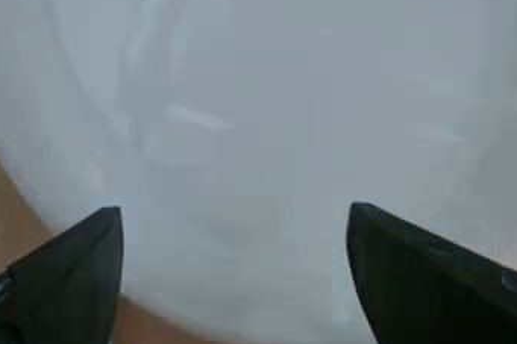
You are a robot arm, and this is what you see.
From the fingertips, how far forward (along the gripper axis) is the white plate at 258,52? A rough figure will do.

7 cm

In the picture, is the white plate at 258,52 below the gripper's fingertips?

nope

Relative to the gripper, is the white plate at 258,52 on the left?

nope

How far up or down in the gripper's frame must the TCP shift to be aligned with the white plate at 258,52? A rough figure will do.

up: 3 cm

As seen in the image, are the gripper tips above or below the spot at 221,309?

above

